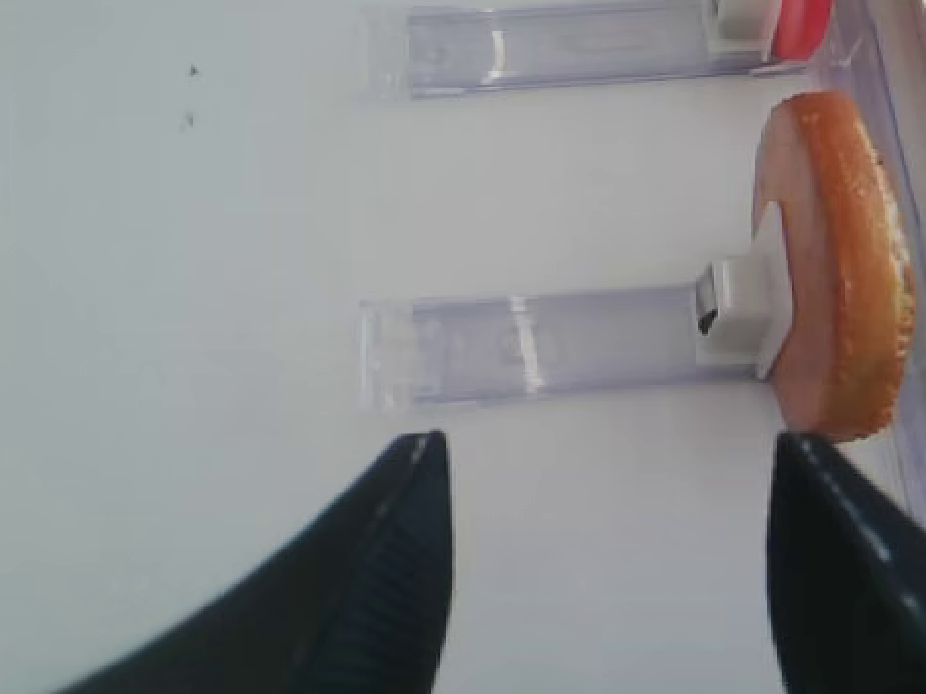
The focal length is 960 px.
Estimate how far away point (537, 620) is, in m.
0.278
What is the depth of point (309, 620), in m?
0.076
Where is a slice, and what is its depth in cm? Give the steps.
Pixel: (818, 164)
Edges: (815, 93), (854, 437)
Size in the image = sqrt((854 - 815)**2 + (437 - 93)**2) = 346 px
True size ~ 8.6 cm
Depth = focal length * true size / size in the image = 960 * 8.6 / 346 = 23.9 cm
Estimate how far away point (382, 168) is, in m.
0.334
